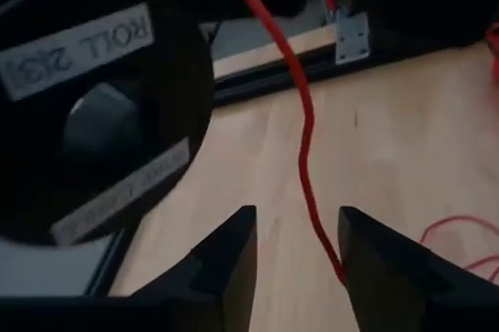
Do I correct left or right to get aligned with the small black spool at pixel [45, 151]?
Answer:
Left
